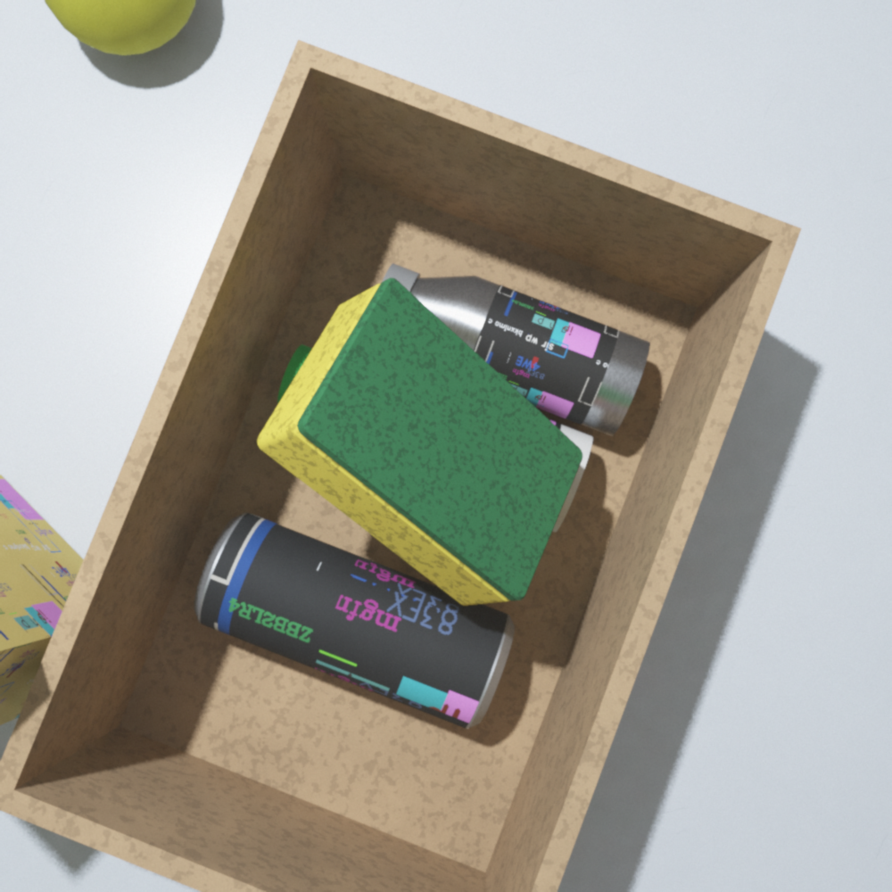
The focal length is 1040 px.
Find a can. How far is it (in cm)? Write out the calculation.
Location: (353, 619)
Endpoints: (206, 560), (500, 676)
Span in the image = sqrt((500 - 206)^2 + (676 - 560)^2) = 316 px
True span ≈ 13.3 cm
Depth = focal length * true span / span in the image = 1040 * 13.3 / 316 = 43.8 cm
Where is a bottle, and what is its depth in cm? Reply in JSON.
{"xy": [539, 346], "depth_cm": 45.0}
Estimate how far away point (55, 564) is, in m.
0.455
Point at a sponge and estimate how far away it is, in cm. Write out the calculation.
Location: (425, 446)
Endpoints: (311, 351), (550, 535)
Span in the image = sqrt((550 - 311)^2 + (535 - 351)^2) = 302 px
True span ≈ 11.5 cm
Depth = focal length * true span / span in the image = 1040 * 11.5 / 302 = 39.6 cm
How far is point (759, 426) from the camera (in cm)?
49.6
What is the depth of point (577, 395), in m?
0.453
